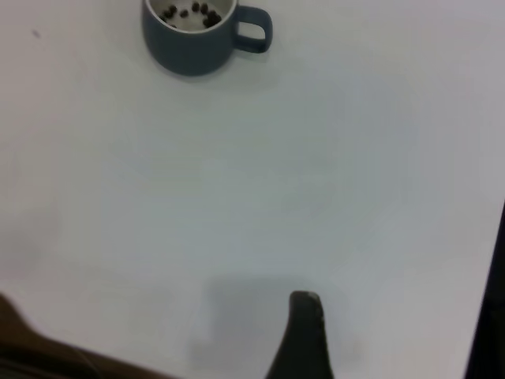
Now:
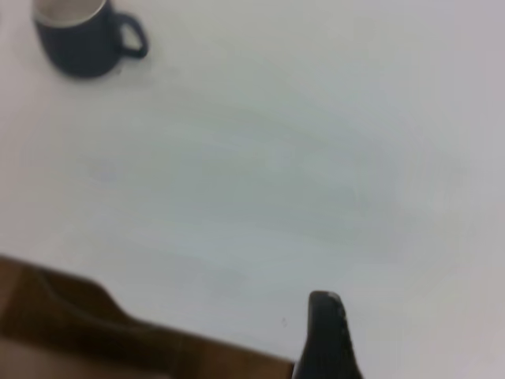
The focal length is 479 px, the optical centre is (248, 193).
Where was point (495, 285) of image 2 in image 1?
[434, 312]
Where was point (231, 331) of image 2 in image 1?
[155, 354]
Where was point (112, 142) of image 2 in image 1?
[26, 124]
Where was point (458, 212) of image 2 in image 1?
[410, 229]
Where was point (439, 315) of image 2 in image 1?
[372, 342]
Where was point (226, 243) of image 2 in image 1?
[156, 256]
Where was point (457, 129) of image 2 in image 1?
[425, 130]
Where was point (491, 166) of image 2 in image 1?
[455, 177]
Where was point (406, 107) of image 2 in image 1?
[374, 99]
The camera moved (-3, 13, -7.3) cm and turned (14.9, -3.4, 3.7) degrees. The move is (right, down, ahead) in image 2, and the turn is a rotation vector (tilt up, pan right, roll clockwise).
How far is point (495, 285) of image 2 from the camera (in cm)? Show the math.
Match in image 1: (434, 312)
Lens distortion: small
Corrected for the turn = (434, 312) rotated by (-14.9, 3.4, -3.7) degrees = (502, 447)
Shift in y = 447 - 285 = 162 px
Pixels from centre = 447 - 193 = 254 px
Depth = (focal length · move down - pixels from centre · move ahead) / shift = (479 · 13 - 254 · (-7.3)) / 162 = (6227 - (-1854.2)) / 162 = 8081.2 / 162 = 49.9 cm
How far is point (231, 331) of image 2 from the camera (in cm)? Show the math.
Match in image 1: (155, 354)
Lens distortion: small
Corrected for the turn = (155, 354) rotated by (-14.9, 3.4, -3.7) degrees = (190, 513)
Shift in y = 513 - 331 = 182 px
Pixels from centre = 513 - 193 = 320 px
Depth = (focal length · move down - pixels from centre · move ahead) / shift = (479 · 13 - 320 · (-7.3)) / 182 = (6227 - (-2336)) / 182 = 8563 / 182 = 47.0 cm
